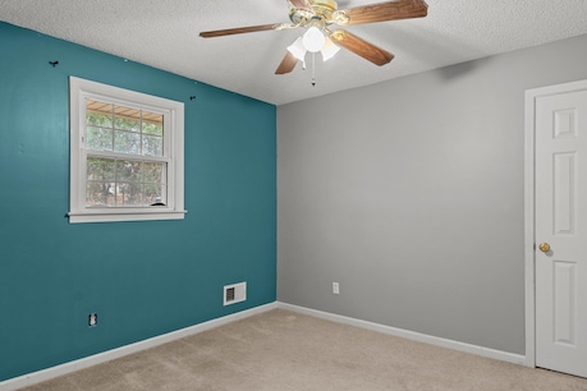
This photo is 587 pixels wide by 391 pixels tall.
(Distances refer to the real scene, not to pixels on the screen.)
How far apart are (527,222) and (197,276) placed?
10.1 feet

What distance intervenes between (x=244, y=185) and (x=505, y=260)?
9.12 ft

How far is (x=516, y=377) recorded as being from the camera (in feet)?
9.14

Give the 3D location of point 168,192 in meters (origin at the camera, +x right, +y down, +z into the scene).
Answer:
(-1.21, -0.03, 3.75)

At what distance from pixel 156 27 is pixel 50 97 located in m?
0.99

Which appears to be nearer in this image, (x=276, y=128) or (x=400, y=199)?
(x=400, y=199)

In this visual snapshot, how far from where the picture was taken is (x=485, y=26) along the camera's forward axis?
269 centimetres

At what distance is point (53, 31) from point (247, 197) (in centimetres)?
237

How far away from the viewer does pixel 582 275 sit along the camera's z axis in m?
2.77

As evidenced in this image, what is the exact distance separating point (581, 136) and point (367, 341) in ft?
8.14

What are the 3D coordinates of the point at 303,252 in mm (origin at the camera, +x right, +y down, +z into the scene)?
(131, 691, 4605)

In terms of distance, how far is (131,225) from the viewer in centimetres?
345

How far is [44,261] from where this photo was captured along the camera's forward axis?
292 cm

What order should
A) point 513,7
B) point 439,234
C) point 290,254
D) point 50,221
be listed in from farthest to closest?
point 290,254 → point 439,234 → point 50,221 → point 513,7

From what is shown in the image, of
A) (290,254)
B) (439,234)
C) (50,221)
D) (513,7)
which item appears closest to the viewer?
(513,7)

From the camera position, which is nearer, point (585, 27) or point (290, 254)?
point (585, 27)

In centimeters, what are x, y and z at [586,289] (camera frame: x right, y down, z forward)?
(219, 70, 275)

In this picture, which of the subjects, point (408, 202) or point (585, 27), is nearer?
point (585, 27)

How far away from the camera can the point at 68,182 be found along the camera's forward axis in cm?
305

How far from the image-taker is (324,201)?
443 cm

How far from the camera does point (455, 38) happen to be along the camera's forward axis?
291 cm

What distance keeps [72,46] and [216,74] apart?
47.4 inches

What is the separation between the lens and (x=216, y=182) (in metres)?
4.16
